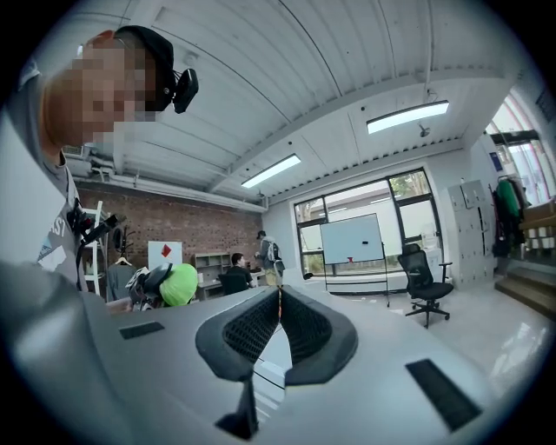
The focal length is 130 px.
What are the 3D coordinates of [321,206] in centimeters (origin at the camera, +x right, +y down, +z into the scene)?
(114.7, -43.6, 335.9)

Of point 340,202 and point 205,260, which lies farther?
point 340,202

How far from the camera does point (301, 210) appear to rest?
3712mm

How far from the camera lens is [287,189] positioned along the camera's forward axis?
3539 mm

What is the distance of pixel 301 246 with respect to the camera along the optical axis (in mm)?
3633

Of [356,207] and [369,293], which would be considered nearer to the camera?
[369,293]

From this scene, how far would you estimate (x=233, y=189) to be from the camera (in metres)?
3.155

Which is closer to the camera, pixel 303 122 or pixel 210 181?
pixel 303 122

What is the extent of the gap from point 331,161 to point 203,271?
3408 mm

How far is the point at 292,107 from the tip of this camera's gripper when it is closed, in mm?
1787

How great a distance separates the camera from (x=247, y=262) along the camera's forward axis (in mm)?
3381

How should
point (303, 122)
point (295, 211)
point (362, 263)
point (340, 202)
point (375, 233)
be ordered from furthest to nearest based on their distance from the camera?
1. point (295, 211)
2. point (340, 202)
3. point (362, 263)
4. point (375, 233)
5. point (303, 122)

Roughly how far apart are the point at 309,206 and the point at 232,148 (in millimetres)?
2477

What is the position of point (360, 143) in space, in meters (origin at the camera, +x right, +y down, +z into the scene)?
(1.416, -1.359, 1.837)

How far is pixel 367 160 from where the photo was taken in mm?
2306

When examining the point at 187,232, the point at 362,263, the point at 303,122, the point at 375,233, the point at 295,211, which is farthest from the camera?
the point at 295,211

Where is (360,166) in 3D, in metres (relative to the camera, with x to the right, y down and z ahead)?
(1.793, -1.229, 2.453)

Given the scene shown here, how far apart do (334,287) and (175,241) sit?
3.353 m

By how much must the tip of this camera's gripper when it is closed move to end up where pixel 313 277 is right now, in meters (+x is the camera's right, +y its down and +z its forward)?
(0.921, 1.393, 3.148)

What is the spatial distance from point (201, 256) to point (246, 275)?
112.8 centimetres

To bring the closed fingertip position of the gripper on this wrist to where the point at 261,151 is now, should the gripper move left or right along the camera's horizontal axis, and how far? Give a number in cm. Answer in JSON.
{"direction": "left", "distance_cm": 23.9}

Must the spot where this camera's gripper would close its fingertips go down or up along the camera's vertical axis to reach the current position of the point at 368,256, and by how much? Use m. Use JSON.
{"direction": "down", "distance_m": 0.567}

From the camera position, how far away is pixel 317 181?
10.064 ft

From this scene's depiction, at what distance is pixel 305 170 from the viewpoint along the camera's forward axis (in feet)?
8.718

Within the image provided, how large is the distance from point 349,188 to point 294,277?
3.019m

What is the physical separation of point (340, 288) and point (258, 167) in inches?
117.83

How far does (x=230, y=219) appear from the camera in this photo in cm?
325.9
